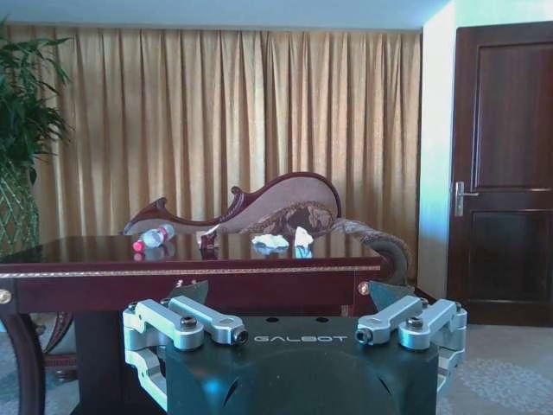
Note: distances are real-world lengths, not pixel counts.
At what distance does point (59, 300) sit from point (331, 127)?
2.684 m

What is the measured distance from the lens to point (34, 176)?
8.307 ft

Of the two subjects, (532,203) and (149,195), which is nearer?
(532,203)

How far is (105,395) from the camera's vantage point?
56.11 inches

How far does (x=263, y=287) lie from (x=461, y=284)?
75.64 inches

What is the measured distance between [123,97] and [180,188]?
943 millimetres

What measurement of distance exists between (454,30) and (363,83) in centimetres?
94.7

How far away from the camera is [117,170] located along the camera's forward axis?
3.044 m

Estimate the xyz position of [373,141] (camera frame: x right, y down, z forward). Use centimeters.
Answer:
(94.4, -64.6, 318.7)

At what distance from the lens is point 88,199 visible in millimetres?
3027

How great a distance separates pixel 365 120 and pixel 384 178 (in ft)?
1.896

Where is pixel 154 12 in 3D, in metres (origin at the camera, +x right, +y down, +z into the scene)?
(-0.901, -1.489, 2.529)

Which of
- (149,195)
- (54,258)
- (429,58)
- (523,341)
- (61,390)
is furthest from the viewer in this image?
(149,195)

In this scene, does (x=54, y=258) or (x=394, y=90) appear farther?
(x=394, y=90)

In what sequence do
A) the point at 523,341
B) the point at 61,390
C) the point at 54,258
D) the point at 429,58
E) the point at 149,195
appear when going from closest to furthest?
the point at 54,258 < the point at 61,390 < the point at 523,341 < the point at 429,58 < the point at 149,195

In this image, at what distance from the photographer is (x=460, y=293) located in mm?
2368

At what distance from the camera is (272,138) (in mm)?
3135

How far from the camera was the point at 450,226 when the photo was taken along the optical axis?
92.60 inches

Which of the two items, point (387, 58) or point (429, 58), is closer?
point (429, 58)

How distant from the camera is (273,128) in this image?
3127 millimetres

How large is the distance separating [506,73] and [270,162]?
6.142 feet

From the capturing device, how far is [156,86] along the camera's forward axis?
117.82 inches

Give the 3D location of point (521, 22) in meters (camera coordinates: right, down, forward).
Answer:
(1.587, -1.199, 2.159)
